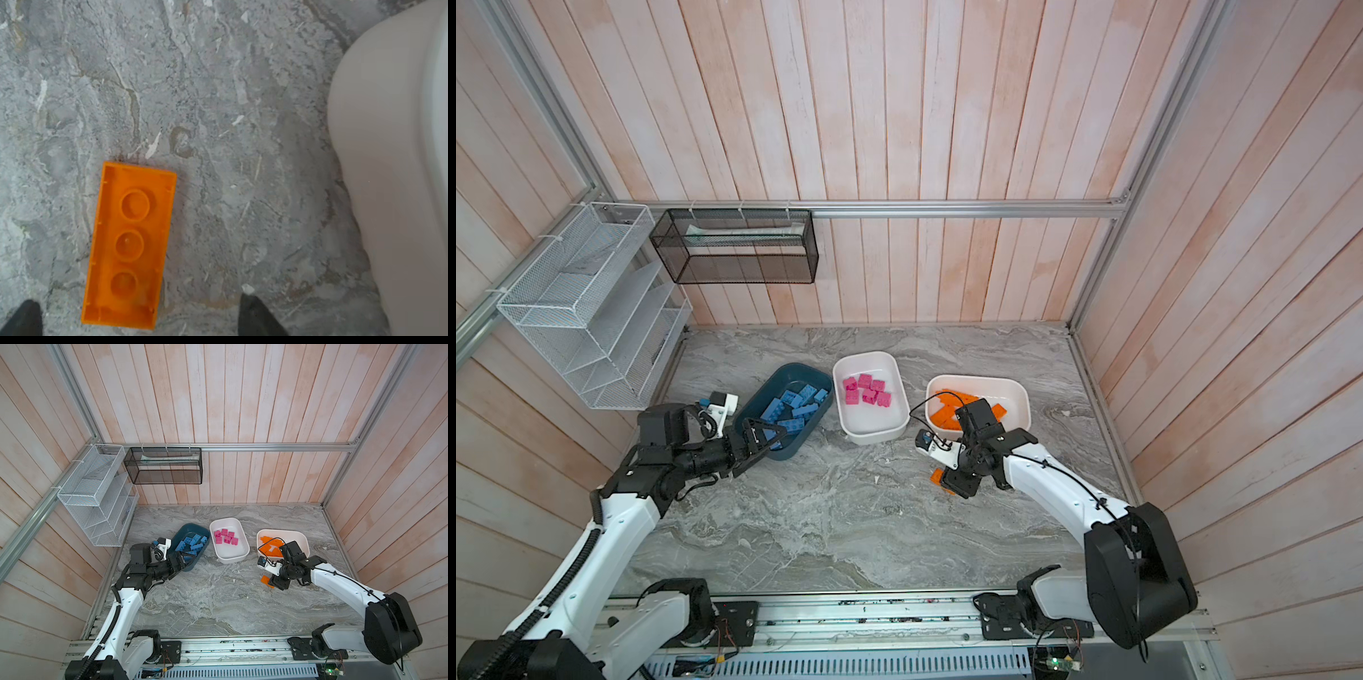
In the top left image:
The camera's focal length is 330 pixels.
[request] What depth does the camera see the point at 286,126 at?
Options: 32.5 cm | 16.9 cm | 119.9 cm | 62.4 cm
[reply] 16.9 cm
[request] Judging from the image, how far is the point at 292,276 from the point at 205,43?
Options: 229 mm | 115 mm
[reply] 115 mm
